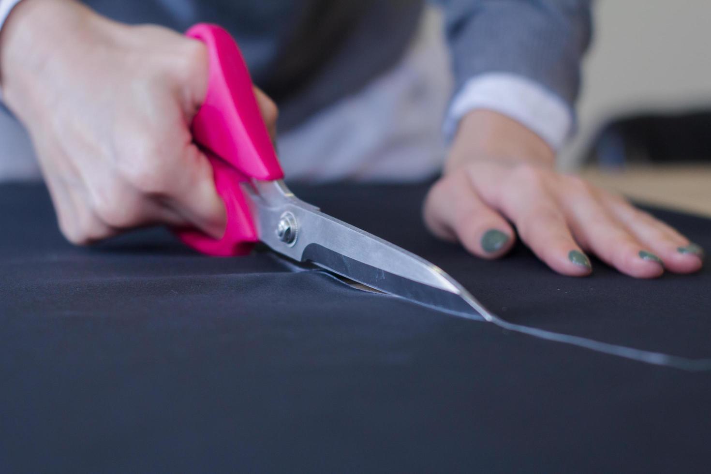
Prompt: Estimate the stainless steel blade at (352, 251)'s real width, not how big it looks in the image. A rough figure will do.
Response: 0.02 m

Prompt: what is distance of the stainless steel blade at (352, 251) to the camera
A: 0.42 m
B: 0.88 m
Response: A: 0.42 m

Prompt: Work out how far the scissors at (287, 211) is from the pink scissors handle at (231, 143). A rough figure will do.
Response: 0.05 m

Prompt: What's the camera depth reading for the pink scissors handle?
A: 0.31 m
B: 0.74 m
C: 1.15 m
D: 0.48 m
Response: D: 0.48 m

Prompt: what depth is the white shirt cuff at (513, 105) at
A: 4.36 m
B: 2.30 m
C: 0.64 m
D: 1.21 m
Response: C: 0.64 m

